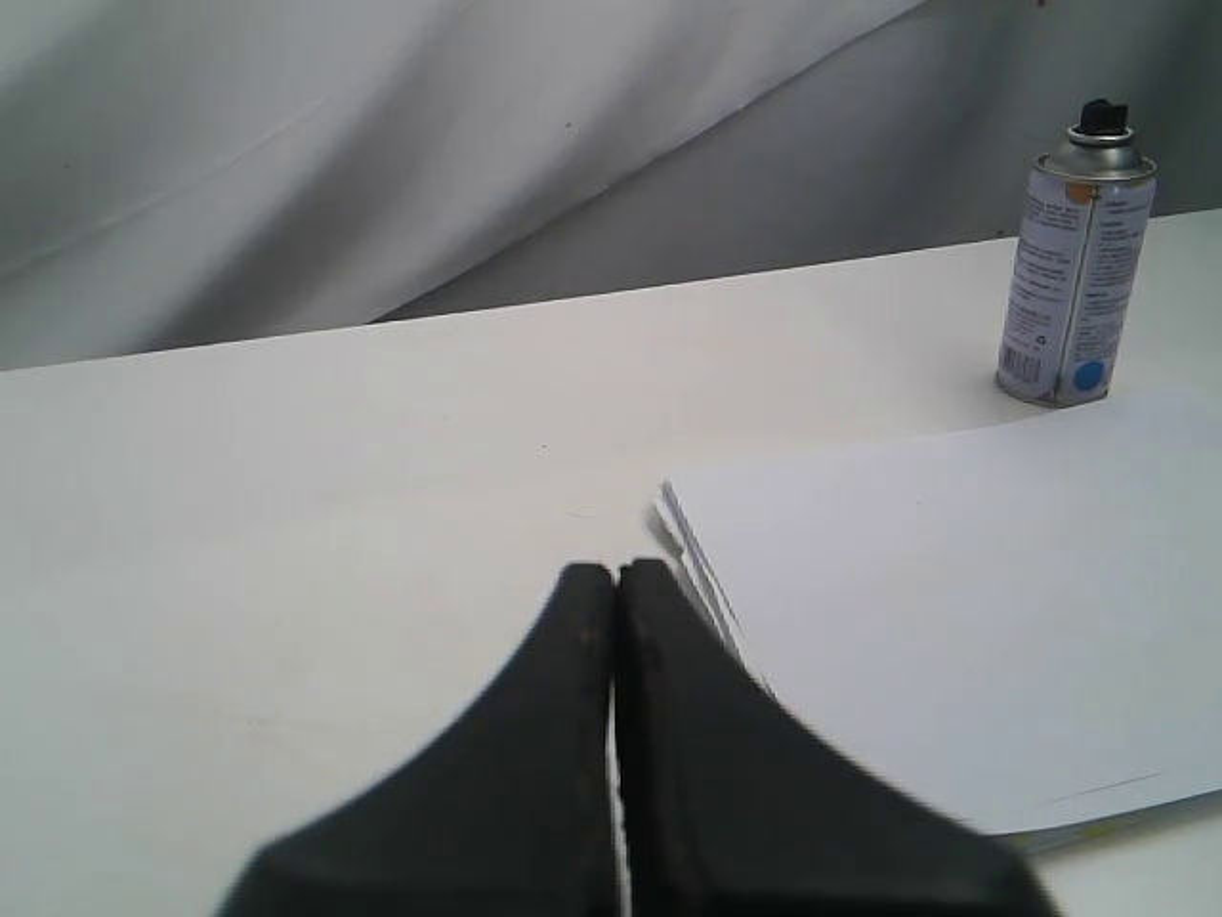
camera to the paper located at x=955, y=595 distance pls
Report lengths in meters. ~0.402 m
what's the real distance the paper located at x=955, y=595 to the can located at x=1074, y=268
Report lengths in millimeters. ~204 mm
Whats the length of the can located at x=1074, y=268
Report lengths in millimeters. ~164 mm
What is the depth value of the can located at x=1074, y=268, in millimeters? ~496 mm
